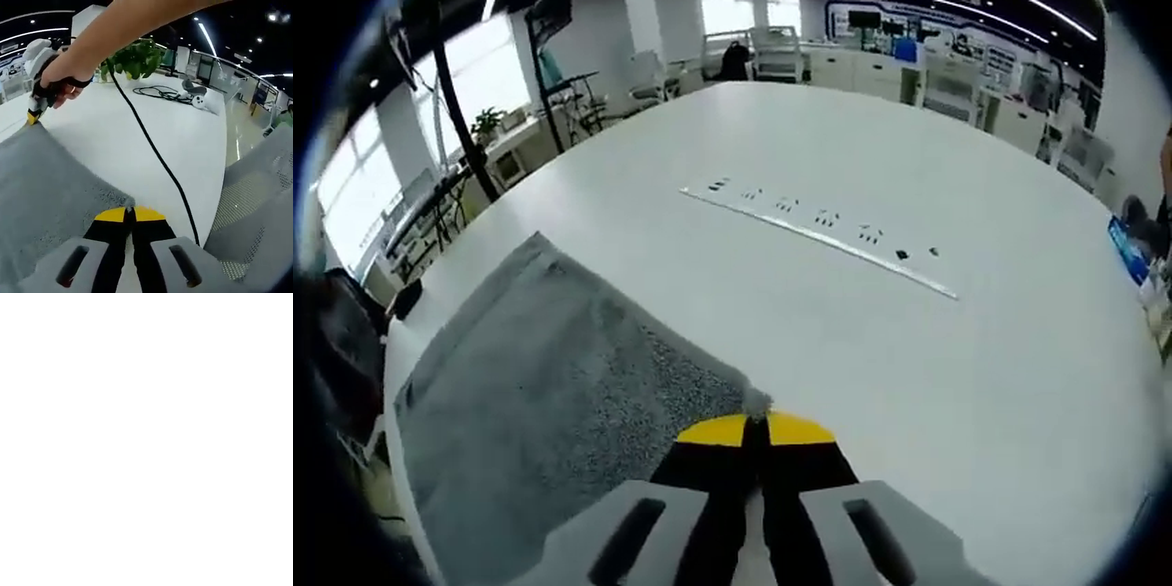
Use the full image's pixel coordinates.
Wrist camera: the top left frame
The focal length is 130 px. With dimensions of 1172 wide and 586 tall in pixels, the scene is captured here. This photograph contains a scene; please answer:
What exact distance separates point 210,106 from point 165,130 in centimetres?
34.9

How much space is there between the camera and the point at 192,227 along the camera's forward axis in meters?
0.14

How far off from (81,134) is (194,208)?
26.2cm

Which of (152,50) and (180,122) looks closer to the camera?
(180,122)

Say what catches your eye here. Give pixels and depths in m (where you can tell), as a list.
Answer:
- green plant [136, 58]: 0.543 m
- mesh chair [273, 183]

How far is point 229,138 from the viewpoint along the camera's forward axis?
88.54 inches

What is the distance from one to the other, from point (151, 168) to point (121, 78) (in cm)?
65.0

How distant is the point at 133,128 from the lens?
30.9 cm

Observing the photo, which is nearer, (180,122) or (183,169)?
(183,169)

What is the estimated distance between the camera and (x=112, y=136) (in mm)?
271

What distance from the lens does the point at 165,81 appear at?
111.9 centimetres

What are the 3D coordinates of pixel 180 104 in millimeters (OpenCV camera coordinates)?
(153, -182, 534)

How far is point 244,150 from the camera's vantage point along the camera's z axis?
2.00m

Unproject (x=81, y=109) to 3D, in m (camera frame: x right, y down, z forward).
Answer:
(-0.204, -0.117, 0.363)

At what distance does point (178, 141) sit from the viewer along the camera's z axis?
0.29 m

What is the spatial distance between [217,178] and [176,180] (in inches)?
3.59

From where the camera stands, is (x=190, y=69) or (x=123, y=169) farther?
(x=190, y=69)

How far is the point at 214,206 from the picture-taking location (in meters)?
0.17
